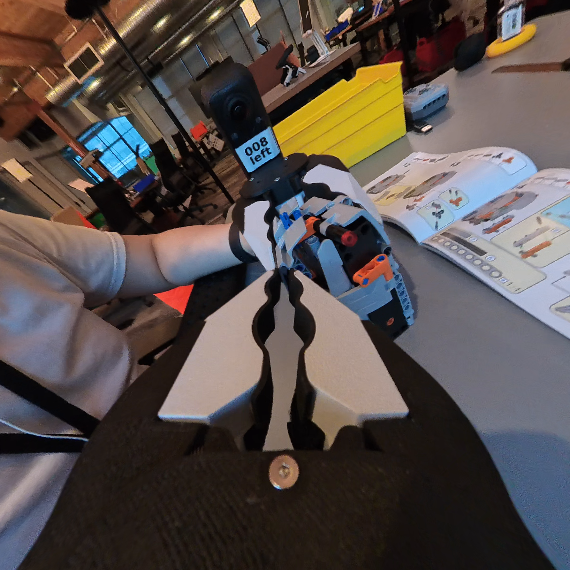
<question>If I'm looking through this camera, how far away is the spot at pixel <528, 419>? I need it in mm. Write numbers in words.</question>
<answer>One hundred thirty-one millimetres.</answer>
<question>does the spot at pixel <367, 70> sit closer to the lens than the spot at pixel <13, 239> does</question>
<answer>Nope.</answer>
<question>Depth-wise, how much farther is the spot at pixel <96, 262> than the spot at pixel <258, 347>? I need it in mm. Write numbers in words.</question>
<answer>Two hundred ninety-eight millimetres.</answer>
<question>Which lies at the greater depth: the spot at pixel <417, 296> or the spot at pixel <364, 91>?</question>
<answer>The spot at pixel <364, 91>.</answer>
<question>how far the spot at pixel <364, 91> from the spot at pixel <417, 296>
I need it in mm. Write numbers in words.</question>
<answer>Three hundred sixty-four millimetres.</answer>
